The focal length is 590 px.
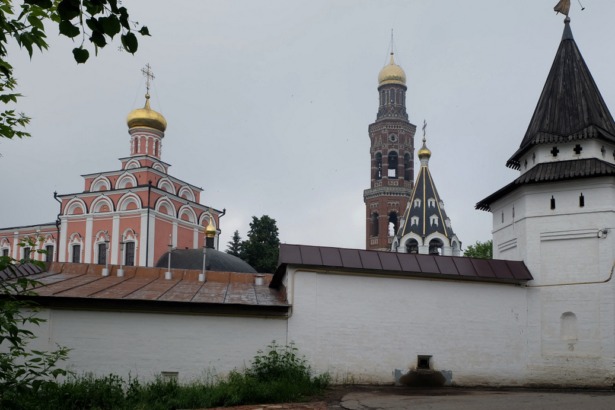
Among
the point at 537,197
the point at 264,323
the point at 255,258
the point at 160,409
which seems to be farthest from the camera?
the point at 255,258

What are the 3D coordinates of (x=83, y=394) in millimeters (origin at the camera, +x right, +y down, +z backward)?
(-3332, 2820, -8864)

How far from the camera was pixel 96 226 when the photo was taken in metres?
38.6

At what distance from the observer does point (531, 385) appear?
12603mm

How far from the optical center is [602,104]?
580 inches

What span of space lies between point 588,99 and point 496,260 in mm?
4928

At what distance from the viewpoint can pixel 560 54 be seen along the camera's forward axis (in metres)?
15.7

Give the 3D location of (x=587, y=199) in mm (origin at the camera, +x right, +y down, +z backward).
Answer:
(6334, -134, -13147)

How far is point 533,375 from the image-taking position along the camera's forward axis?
12.7m

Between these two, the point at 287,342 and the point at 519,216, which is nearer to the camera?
the point at 287,342

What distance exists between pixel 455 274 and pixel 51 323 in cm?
803

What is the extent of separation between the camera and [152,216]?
3740cm

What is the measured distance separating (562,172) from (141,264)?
27.9m

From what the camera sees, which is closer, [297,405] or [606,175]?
[297,405]

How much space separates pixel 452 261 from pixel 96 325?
7450 mm

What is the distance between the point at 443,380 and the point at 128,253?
28731 millimetres

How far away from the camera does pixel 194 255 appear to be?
3013cm

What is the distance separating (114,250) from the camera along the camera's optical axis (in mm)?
37348

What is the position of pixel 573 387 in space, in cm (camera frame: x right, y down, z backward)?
(561, 385, -1230)

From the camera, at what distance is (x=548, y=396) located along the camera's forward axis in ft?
33.4

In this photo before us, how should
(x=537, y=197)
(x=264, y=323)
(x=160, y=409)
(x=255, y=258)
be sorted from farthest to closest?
(x=255, y=258), (x=537, y=197), (x=264, y=323), (x=160, y=409)

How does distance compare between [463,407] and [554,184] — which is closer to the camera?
[463,407]

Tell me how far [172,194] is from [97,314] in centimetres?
2977
